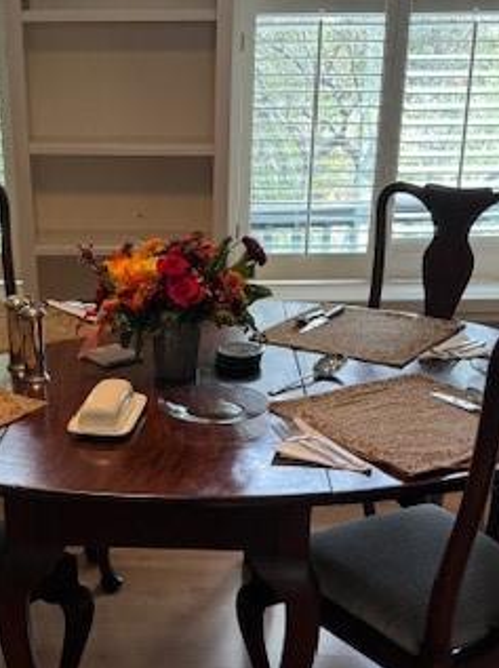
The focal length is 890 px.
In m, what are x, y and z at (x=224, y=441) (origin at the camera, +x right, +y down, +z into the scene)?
(-0.04, 0.18, 1.51)

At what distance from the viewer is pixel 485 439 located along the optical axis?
4.07 ft

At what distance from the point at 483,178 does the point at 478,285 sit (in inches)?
15.0

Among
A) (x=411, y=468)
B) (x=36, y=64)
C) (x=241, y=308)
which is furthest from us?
(x=36, y=64)

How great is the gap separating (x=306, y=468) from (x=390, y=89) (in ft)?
7.00

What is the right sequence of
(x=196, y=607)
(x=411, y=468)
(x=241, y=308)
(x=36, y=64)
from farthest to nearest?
(x=36, y=64) > (x=196, y=607) > (x=241, y=308) > (x=411, y=468)

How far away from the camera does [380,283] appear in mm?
2533

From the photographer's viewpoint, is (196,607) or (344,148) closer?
(196,607)

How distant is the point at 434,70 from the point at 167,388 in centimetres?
196

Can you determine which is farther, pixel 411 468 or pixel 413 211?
pixel 413 211

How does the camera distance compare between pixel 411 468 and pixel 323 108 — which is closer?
pixel 411 468

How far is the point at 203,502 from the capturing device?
1313mm

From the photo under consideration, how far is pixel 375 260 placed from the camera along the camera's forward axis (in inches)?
99.3

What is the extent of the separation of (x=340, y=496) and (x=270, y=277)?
2100mm

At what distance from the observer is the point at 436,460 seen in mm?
1431

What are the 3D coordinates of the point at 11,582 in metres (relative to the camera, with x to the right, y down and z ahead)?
(-0.39, 0.41, 1.42)

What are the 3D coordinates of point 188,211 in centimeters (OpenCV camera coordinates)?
(-22, -43, 326)

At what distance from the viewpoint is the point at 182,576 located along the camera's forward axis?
95.8 inches

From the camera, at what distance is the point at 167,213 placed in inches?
128

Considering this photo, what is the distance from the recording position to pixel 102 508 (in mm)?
1367

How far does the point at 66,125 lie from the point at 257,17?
2.43 ft

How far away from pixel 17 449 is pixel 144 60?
6.63ft

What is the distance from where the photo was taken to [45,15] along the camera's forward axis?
9.35 feet
